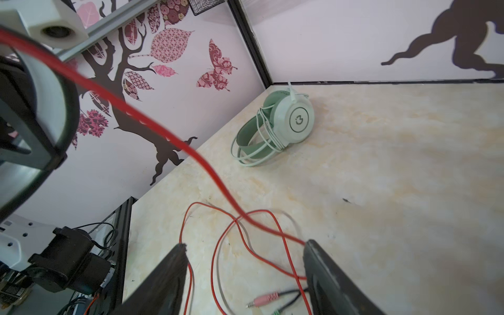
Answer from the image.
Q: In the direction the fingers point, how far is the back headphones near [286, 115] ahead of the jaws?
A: 11.5 inches along the approach axis.
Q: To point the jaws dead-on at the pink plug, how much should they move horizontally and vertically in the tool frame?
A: Shift 1.1 inches right and 7.1 inches down.
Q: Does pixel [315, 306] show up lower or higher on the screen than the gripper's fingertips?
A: In the photo, pixel [315, 306] appears lower than the gripper's fingertips.
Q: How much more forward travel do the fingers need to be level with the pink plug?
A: Approx. 2.4 inches.
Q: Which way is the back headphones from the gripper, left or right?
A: Going by the photo, right.
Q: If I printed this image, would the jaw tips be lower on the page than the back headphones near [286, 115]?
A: Yes.
